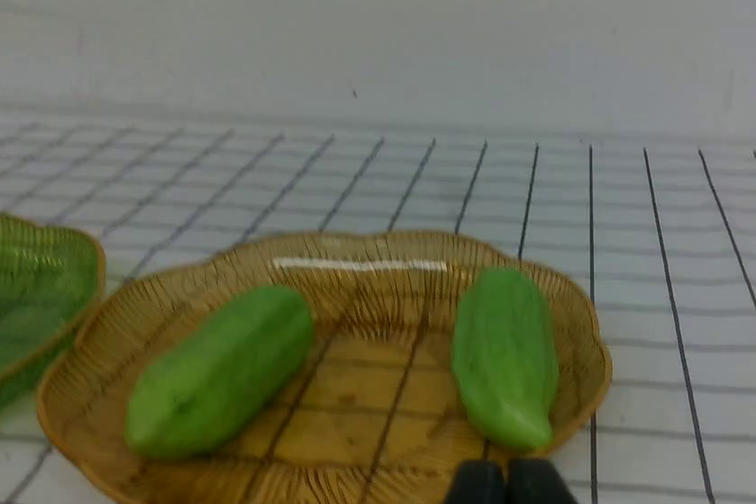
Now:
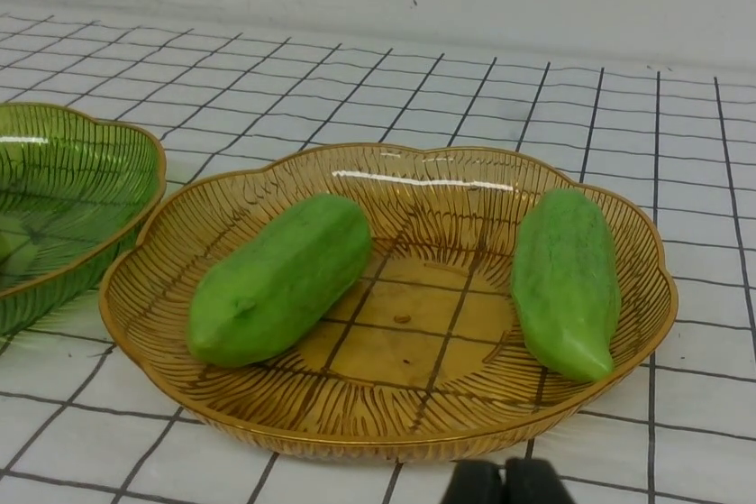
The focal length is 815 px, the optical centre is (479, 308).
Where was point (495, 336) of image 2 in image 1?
[438, 409]
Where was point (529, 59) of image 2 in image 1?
[466, 140]
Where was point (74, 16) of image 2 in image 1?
[16, 122]
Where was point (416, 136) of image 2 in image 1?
[357, 220]
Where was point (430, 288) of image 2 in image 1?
[373, 367]
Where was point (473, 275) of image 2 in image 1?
[416, 351]
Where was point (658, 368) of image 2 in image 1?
[598, 430]
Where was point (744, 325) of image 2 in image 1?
[680, 383]
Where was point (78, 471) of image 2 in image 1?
out of view
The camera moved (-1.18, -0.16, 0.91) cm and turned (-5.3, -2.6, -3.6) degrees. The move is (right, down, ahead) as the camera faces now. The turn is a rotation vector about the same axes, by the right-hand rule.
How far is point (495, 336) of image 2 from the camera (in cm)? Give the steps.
Match in image 1: (438, 409)
Lens distortion: small
With the camera's turn undone = (438, 409) rotated by (5.3, 2.6, 3.6) degrees = (471, 331)
Shift in x = 471 - 495 = -24 px
Pixels from centre = 471 - 479 = -8 px
Depth = (focal length * move right - pixels from centre * move ahead) / shift = (815 * (-1.18) - (-8) * 0.91) / (-24) = (-961.7 - (-7.28)) / (-24) = -954.42 / (-24) = 39.8 cm
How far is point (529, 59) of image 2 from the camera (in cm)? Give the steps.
Match in image 1: (466, 140)
Lens distortion: small
With the camera's turn undone = (466, 140) rotated by (5.3, 2.6, 3.6) degrees = (516, 60)
Shift in x = 516 - 529 = -13 px
Pixels from centre = 516 - 479 = 37 px
Depth = (focal length * move right - pixels from centre * move ahead) / shift = (815 * (-1.18) - 37 * 0.91) / (-13) = (-961.7 - 33.67) / (-13) = -995.37 / (-13) = 76.6 cm
